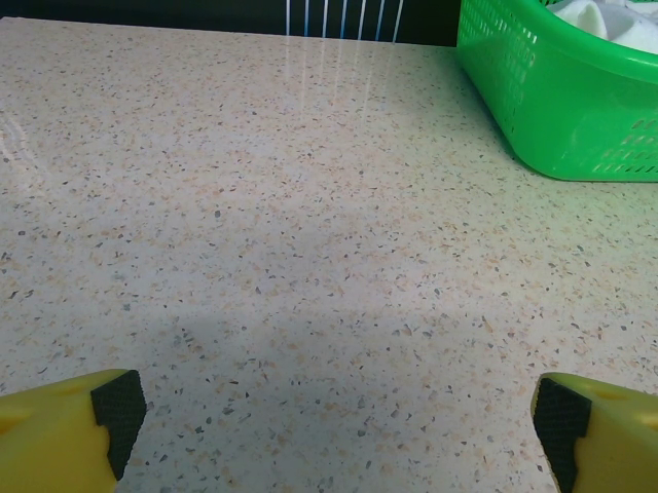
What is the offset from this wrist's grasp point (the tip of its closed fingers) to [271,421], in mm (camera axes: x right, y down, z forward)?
(-24, 35, 63)

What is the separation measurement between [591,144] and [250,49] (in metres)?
0.28

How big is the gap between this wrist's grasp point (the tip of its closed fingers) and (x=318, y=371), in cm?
8.1

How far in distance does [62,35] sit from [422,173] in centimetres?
33.6

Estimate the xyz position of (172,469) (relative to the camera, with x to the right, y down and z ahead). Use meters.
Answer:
(-0.056, 0.081, 0.142)

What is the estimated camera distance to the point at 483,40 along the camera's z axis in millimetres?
297

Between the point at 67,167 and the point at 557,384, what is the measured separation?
0.27m

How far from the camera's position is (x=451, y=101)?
13.04 inches

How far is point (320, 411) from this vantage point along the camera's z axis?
0.16 metres

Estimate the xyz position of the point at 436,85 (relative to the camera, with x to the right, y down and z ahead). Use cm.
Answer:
(9.3, -13.9, 34.6)

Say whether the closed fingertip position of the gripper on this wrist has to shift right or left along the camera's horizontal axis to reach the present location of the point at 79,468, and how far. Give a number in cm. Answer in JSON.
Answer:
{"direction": "left", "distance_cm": 4.7}

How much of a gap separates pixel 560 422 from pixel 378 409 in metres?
0.09

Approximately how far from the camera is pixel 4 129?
0.26 metres

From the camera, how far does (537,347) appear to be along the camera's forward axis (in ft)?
0.61

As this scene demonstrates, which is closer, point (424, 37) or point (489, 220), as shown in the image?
point (489, 220)

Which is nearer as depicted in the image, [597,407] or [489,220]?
[597,407]

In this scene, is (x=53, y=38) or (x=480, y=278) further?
(x=53, y=38)

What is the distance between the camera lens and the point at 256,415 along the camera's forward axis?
157mm

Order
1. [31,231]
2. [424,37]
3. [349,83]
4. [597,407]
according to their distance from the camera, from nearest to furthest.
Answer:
1. [597,407]
2. [31,231]
3. [349,83]
4. [424,37]

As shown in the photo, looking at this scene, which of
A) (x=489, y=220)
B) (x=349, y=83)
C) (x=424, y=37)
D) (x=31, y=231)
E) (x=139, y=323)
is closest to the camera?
(x=139, y=323)

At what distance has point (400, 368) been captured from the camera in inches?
6.89

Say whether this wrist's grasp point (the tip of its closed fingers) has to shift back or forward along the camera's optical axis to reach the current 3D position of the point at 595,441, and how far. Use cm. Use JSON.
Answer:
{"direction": "back", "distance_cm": 2.1}

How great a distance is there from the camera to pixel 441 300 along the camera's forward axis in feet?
0.66

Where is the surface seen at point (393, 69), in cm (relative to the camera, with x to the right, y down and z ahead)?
(5.8, -15.9, 35.9)

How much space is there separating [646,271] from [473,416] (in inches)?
5.75

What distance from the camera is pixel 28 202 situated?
21.8cm
